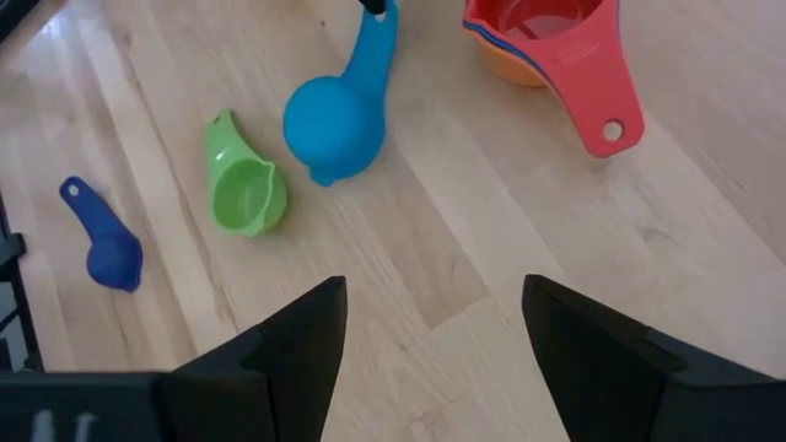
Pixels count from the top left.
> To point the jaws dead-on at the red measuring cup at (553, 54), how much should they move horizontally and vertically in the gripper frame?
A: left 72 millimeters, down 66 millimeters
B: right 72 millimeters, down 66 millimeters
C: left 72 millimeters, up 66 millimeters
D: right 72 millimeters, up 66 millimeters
D
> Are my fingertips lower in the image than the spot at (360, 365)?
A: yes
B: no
B
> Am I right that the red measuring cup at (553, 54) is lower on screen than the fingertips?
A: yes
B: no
B
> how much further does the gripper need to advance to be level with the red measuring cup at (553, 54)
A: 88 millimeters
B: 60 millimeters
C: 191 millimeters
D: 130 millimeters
D
